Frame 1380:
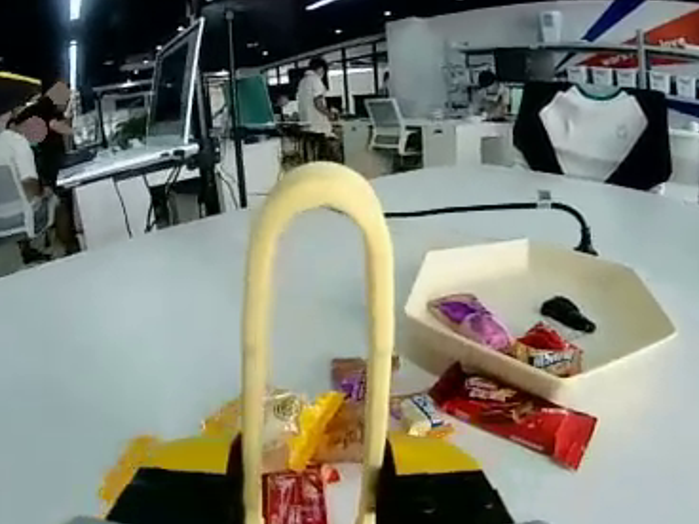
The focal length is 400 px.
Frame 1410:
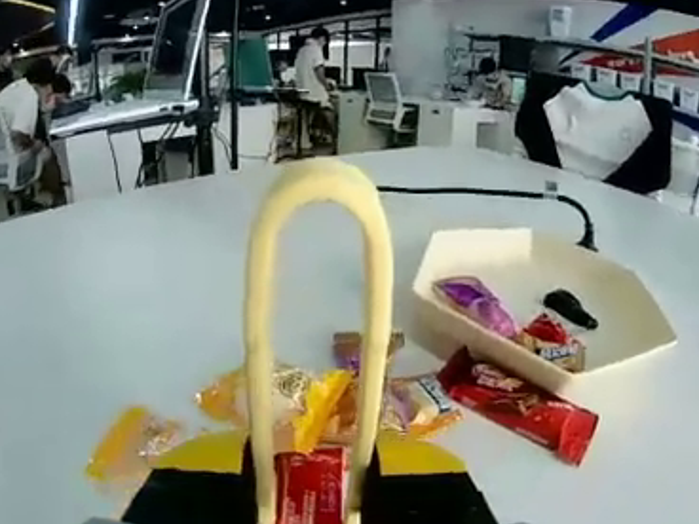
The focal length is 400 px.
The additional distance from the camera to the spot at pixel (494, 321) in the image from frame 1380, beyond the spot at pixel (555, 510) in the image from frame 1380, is 0.114 m.
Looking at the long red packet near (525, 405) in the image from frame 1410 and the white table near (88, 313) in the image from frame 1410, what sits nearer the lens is the long red packet.
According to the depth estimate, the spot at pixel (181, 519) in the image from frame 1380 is 0.060 m from the camera.
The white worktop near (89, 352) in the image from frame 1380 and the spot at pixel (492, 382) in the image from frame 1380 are 0.290 m apart.
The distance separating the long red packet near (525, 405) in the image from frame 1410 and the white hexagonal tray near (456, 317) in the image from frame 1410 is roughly 0.065 m.
